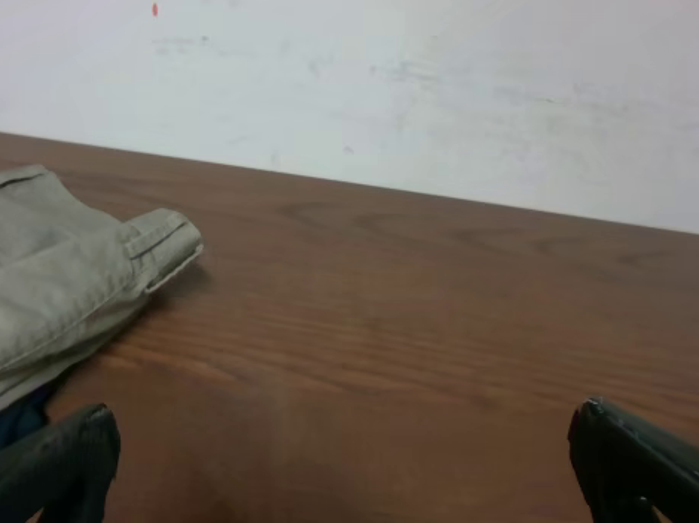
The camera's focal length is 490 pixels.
If we only count the gripper's forward direction, how far is the fabric at [12, 277] from the fingertips (inches)?
Answer: Approximately 6.2 inches.
do i go right to grab the fabric at [12, 277]? Yes or no?
Answer: No.
